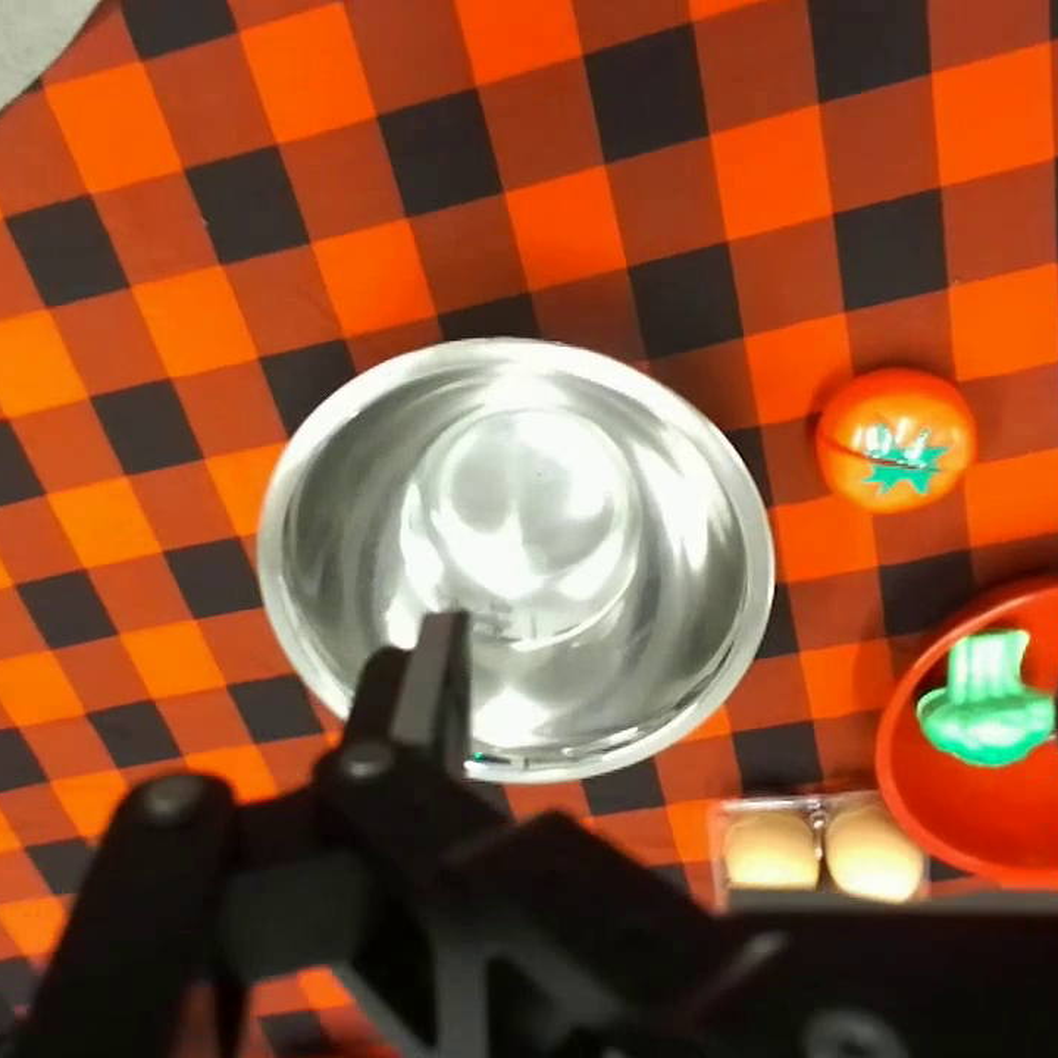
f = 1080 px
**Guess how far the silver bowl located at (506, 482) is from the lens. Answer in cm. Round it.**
48 cm.

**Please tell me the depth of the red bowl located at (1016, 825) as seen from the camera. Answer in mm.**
509 mm.

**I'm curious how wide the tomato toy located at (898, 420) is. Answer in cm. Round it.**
6 cm.

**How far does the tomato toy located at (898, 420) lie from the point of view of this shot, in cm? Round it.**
43 cm.

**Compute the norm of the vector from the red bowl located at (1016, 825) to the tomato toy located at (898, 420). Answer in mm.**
214 mm.

